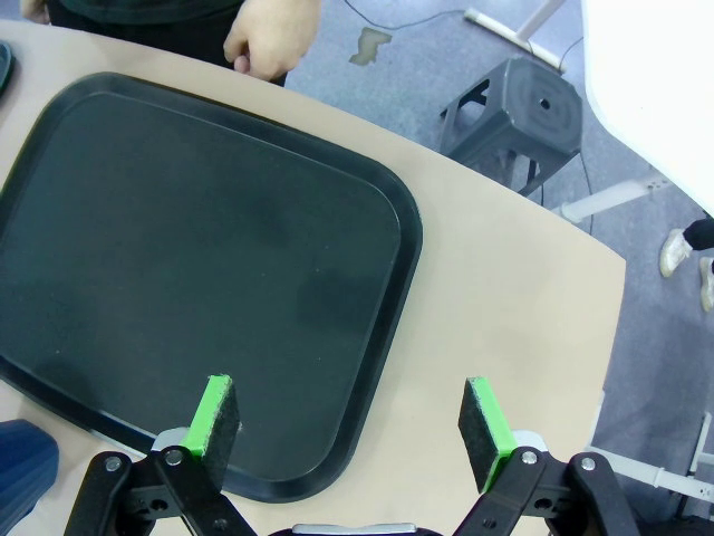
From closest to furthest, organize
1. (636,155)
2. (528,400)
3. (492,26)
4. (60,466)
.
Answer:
(60,466) < (528,400) < (492,26) < (636,155)

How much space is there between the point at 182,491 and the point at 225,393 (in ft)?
0.144

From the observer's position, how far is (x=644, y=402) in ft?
4.219

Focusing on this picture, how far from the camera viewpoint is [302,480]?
27.1 cm

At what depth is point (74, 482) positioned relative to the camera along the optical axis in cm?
23.7

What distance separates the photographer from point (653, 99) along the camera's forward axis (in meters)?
0.409

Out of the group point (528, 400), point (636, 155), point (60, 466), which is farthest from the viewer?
point (636, 155)

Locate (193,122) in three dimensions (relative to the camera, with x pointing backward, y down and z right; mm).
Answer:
(-284, -122, -130)

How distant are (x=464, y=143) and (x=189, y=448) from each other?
1.134m

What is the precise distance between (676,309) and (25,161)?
2.032 meters

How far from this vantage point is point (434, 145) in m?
1.246

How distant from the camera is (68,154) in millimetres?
260

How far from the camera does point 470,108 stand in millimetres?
1216

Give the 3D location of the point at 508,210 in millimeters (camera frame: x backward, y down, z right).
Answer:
(-336, -59, 132)

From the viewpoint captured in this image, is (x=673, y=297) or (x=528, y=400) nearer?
(x=528, y=400)

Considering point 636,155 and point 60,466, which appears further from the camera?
point 636,155

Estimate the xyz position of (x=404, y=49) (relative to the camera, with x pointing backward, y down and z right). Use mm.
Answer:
(-1270, -808, 165)

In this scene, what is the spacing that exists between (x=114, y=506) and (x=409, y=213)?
0.890 ft

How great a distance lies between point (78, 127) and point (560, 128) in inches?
40.78

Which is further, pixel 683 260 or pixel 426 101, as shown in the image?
pixel 683 260

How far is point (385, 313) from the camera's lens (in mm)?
295

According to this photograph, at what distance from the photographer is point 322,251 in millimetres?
295

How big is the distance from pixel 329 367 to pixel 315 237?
9.6 cm
